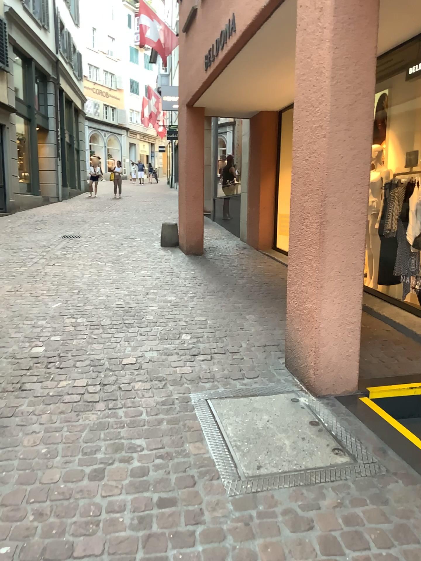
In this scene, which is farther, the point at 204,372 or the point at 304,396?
the point at 204,372

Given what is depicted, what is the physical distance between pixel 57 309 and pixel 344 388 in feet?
9.24

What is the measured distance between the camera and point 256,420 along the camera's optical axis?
2559 mm

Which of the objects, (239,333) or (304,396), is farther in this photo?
(239,333)

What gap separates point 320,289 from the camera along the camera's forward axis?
2.81 m

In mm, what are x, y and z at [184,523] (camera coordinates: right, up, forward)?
(-97, -954, 1787)

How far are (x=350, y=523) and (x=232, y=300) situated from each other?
3.07 m

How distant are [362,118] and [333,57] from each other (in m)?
0.37

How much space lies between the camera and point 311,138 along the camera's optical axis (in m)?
2.73

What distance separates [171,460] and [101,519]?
1.51 feet

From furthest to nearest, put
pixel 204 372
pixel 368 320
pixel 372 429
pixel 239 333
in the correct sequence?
pixel 368 320
pixel 239 333
pixel 204 372
pixel 372 429

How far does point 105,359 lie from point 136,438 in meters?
1.07

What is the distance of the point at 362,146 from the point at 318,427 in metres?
1.59

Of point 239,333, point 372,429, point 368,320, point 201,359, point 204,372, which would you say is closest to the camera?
point 372,429

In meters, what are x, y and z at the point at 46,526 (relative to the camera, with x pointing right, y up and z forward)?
(-0.62, -0.95, 1.77)

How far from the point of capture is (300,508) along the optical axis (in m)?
1.87

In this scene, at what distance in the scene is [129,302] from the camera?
4.69 meters

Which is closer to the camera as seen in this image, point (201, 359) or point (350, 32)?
point (350, 32)

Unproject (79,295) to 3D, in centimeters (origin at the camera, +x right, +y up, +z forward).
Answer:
(-137, -23, 489)

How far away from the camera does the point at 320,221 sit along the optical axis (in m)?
2.78

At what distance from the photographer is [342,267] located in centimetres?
277

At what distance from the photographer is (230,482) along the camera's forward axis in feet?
6.66

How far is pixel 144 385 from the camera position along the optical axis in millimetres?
2951
